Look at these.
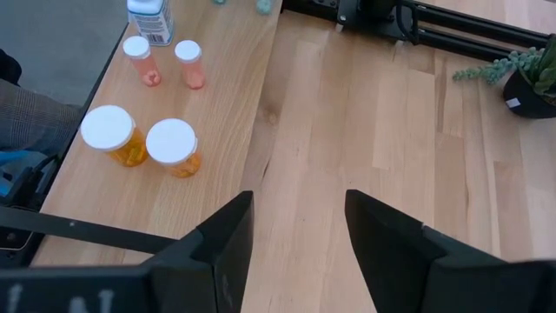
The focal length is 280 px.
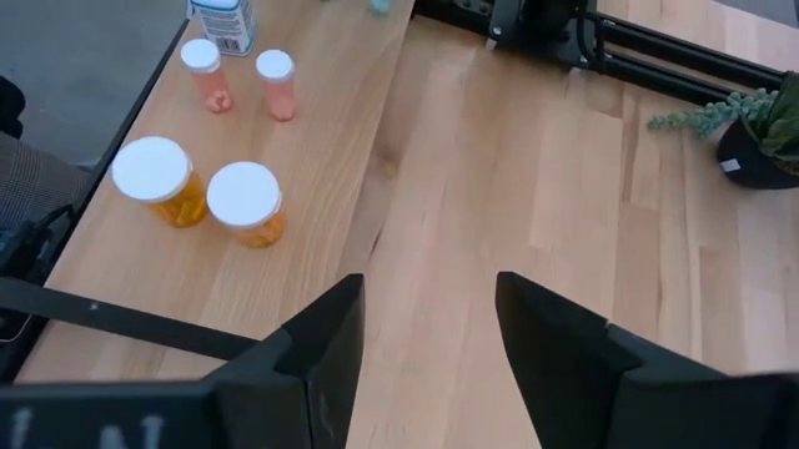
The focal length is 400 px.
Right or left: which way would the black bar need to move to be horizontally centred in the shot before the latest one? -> right
